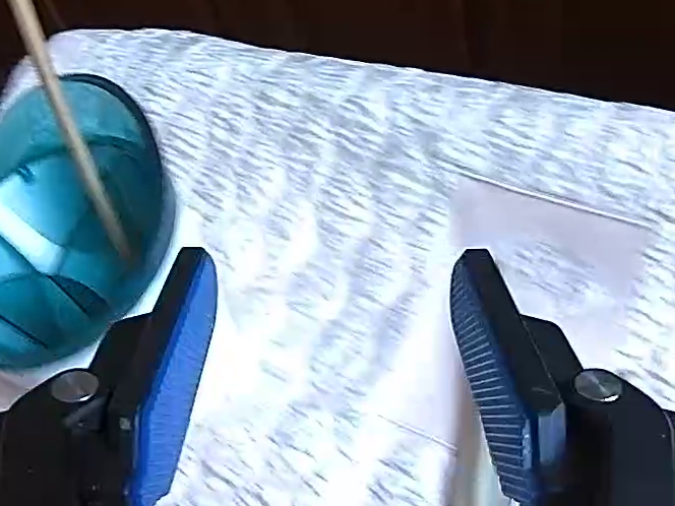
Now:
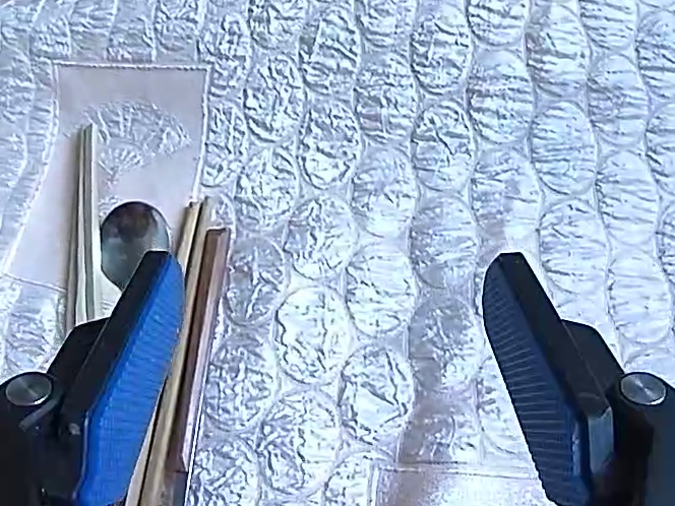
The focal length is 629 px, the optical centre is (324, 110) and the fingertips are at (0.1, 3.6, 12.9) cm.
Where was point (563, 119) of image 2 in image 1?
out of view
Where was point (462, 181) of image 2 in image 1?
out of view
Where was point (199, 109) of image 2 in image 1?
[630, 269]
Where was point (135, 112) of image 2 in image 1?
[552, 253]
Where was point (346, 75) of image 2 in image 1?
out of view
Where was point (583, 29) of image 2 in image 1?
out of view
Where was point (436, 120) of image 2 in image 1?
out of view
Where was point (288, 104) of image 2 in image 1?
out of view
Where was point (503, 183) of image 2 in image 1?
out of view
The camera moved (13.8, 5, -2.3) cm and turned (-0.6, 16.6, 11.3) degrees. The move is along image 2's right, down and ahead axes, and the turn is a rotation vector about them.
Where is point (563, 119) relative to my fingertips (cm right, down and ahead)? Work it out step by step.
Match in image 1: out of view, so can't triangulate
Depth by eye ≈ 27.9 cm
Right of the camera ≈ 11.2 cm
Down from the camera ≈ 0.4 cm
From the fingertips = (right, down, depth) - fingertips = (11.2, 0.4, 27.9) - (0.1, 3.6, 12.9) = (11.1, -3.2, 15.0) cm
Between the fingers? no
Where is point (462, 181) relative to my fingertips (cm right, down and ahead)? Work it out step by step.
Match in image 1: out of view, so can't triangulate
Depth by eye ≈ 28.1 cm
Right of the camera = (x - centre x) × depth / focal length = (462 - 324) × 28.1 / 629 = 6.2 cm
Down from the camera = (y - centre y) × depth / focal length = (181 - 110) × 28.1 / 629 = 3.2 cm
From the fingertips = (right, down, depth) - fingertips = (6.2, 3.2, 28.1) - (0.1, 3.6, 12.9) = (6.1, -0.4, 15.2) cm
Between the fingers? no
